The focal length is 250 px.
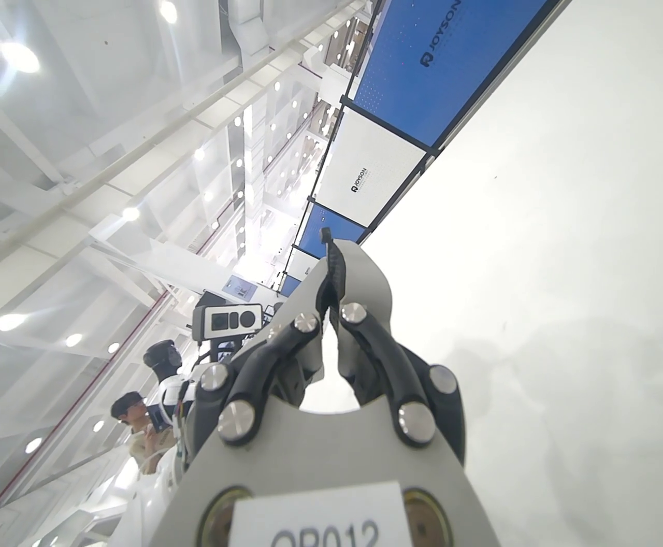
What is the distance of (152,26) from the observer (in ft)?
16.881

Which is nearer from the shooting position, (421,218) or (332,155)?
(421,218)

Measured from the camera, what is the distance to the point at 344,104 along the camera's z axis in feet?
7.385

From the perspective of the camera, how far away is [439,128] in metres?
2.219

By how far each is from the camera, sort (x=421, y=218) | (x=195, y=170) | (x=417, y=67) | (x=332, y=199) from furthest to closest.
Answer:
(x=195, y=170) → (x=332, y=199) → (x=417, y=67) → (x=421, y=218)

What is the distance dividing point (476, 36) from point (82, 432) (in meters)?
11.607

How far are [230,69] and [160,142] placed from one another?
3474 millimetres

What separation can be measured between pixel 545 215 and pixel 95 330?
377.15 inches

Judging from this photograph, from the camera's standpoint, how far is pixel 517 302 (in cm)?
17.0

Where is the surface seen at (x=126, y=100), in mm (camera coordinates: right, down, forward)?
(-4917, -3766, 5376)

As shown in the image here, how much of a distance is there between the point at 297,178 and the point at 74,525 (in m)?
11.481

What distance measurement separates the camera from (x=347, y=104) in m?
2.238

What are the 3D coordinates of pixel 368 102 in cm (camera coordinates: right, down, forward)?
(30.9, -148.7, 218.6)

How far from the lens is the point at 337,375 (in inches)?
17.51

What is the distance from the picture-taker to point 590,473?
0.324 ft

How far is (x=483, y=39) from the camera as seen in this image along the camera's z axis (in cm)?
167.8

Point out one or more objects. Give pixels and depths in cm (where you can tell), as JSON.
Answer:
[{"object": "zip tie", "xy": [326, 235]}, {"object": "cropped code sticker", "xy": [321, 518]}, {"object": "wall panels", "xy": [383, 171], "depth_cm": 270.7}]

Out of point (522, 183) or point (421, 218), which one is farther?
point (421, 218)
